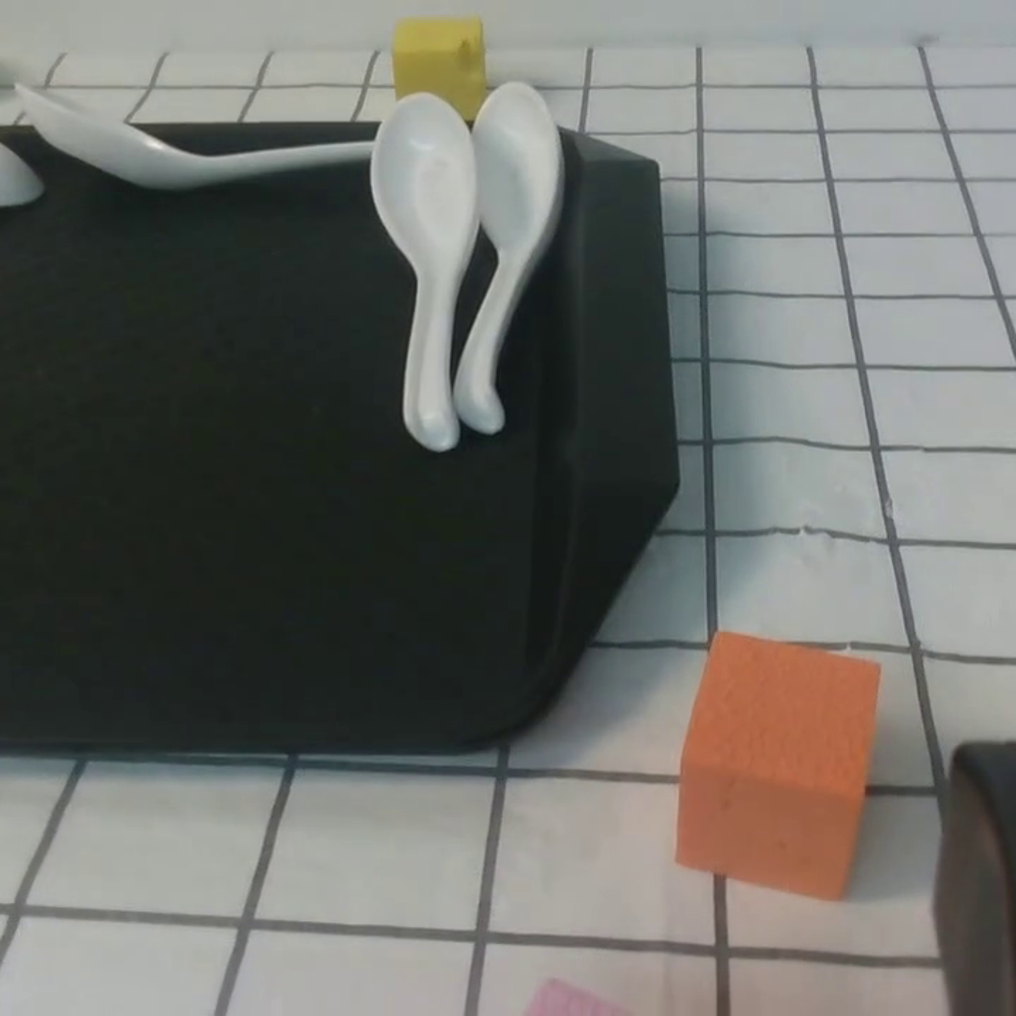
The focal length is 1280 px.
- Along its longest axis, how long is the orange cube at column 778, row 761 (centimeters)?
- That's around 4.9 cm.
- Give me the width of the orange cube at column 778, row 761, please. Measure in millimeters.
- About 33 mm, judging by the image.
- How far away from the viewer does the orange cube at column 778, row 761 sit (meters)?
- 0.234 m, roughly.
